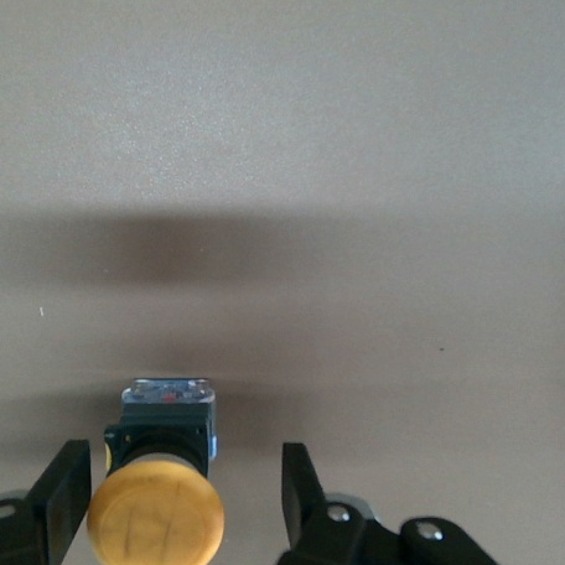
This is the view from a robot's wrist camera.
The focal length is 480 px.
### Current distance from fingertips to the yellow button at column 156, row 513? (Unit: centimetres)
Distance is 3.4cm.

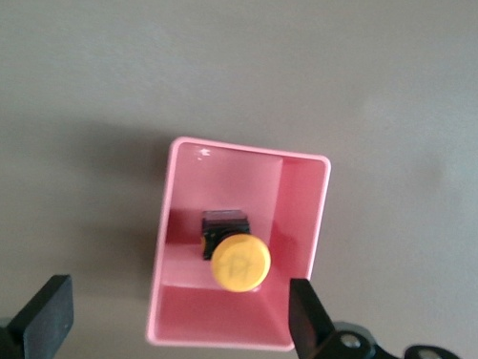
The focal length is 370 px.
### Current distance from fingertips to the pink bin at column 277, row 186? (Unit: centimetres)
Distance is 17.3cm.

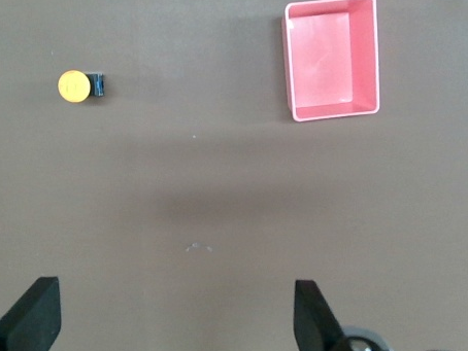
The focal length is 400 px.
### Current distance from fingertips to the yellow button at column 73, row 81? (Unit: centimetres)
Distance is 37.5cm.

